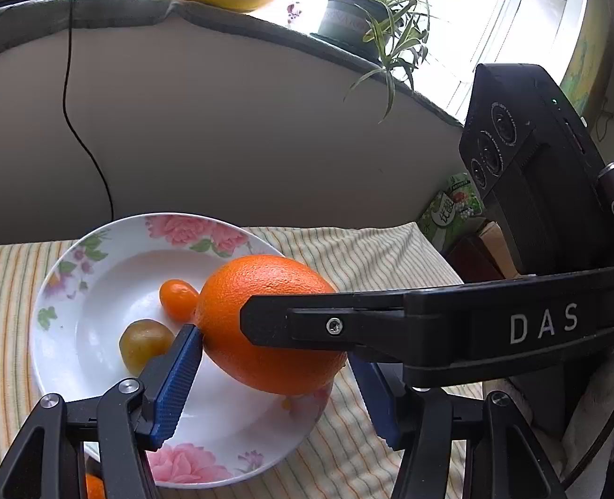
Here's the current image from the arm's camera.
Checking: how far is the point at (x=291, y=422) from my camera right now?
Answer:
0.128 m.
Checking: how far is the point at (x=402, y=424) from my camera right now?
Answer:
0.067 m.
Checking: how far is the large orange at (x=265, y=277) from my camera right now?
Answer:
0.120 m.
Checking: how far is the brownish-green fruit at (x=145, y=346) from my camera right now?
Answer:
0.120 m.
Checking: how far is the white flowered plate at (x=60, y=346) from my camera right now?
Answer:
0.100 m.
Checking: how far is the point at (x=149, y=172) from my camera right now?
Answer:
0.339 m.
